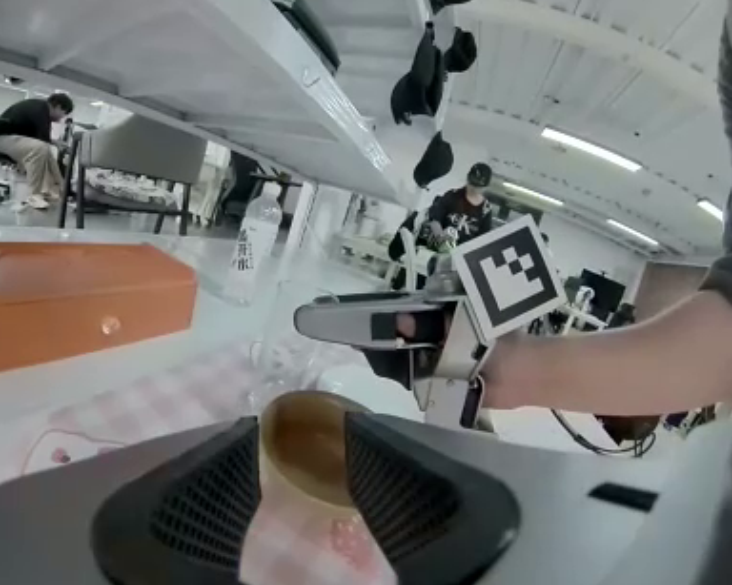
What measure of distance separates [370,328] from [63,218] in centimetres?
122.9

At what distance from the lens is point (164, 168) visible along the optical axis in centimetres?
76.7

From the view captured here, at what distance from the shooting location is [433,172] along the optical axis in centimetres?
135.2

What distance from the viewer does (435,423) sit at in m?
0.224

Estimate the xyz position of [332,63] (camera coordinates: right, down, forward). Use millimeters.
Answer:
(-52, -520, 542)

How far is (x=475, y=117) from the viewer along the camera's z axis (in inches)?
140.65

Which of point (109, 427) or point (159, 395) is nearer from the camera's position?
point (109, 427)

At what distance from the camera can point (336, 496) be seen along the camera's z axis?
209 millimetres

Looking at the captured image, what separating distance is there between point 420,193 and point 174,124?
3.818ft

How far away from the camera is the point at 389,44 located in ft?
2.385

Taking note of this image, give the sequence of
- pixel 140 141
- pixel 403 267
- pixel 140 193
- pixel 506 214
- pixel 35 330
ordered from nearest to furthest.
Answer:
pixel 35 330 < pixel 140 141 < pixel 140 193 < pixel 403 267 < pixel 506 214

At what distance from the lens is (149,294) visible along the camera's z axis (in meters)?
0.252

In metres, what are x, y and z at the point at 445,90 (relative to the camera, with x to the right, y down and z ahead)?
(0.460, -1.038, 1.326)

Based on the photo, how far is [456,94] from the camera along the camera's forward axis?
3.349 meters

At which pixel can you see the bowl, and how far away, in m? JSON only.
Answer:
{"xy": [309, 450], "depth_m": 0.235}

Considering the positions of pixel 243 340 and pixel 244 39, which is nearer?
pixel 244 39

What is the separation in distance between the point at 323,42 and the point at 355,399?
67.2 centimetres

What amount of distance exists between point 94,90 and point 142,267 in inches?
21.85
